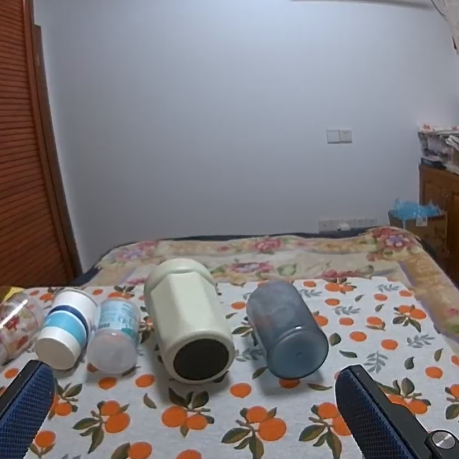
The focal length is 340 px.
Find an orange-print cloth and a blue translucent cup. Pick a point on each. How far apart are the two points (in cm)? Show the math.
Orange-print cloth: pixel (205, 454), depth ≈ 24.8 cm
Blue translucent cup: pixel (285, 329), depth ≈ 30.7 cm
Difference across the image ≈ 12.1 cm
Depth difference = 30.7 - 24.8 = 5.9 cm
Total distance = √(difference across the image² + depth difference²) = √(12.1² + 5.9²) = 13.5 cm
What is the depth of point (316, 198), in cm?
217.1
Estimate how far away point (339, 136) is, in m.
1.982
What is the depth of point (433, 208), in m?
1.665
